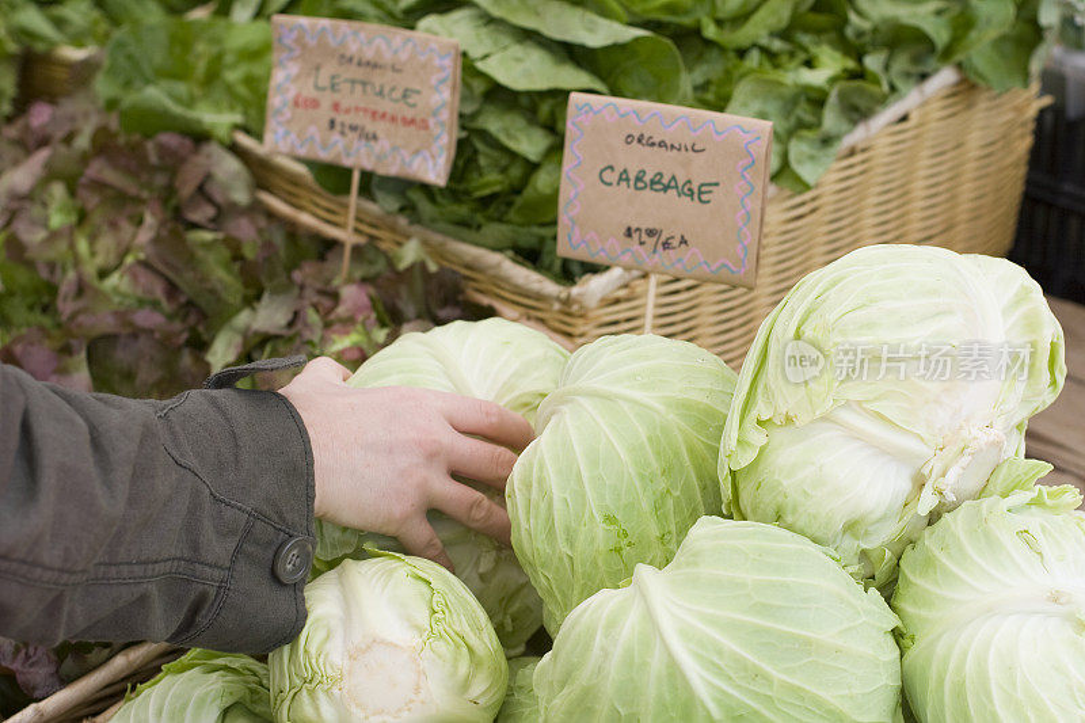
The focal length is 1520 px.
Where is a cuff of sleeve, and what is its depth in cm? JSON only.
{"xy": [267, 501], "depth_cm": 78.0}
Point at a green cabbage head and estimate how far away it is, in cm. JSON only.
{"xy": [727, 639], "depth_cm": 70.3}
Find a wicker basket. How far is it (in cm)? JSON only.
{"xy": [848, 210], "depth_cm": 125.6}
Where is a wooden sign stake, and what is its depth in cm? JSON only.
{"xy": [350, 221], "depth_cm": 116.6}
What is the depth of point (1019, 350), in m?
0.744
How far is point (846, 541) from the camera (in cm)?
74.2
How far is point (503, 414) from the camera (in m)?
0.860
